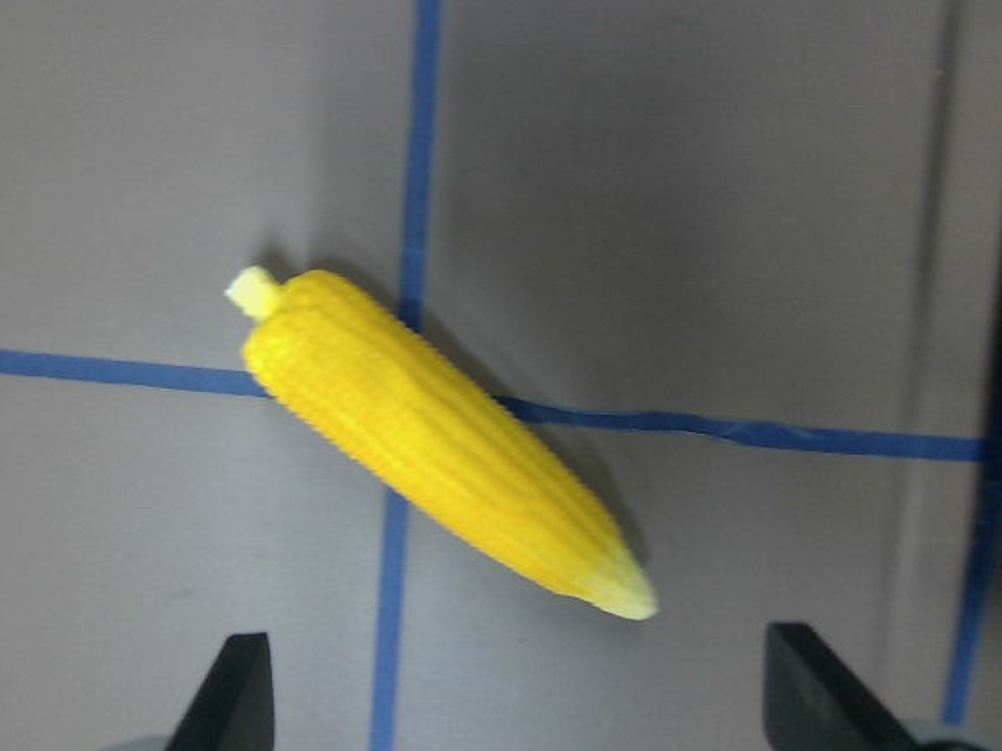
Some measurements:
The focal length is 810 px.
- open gripper how much for the corn located at 349,370, in centimetres? Format: JSON
- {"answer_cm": 4.6}
- Tell me the distance from the camera to the corn located at 349,370. [centimetres] Format: JSON
- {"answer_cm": 28.0}
- Okay, and how long is the corn located at 349,370, in centimetres? Format: JSON
- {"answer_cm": 20.3}
